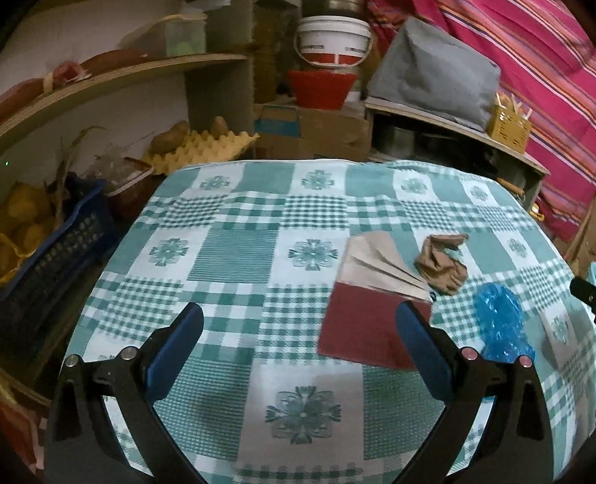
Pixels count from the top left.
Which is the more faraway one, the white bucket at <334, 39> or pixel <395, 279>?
The white bucket at <334, 39>
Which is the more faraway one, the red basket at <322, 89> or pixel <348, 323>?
The red basket at <322, 89>
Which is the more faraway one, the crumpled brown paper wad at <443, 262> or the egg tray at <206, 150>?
The egg tray
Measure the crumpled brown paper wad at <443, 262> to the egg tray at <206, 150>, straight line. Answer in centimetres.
61.1 centimetres
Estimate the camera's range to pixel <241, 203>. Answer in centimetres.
30.3 centimetres
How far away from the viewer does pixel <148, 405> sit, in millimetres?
44 millimetres
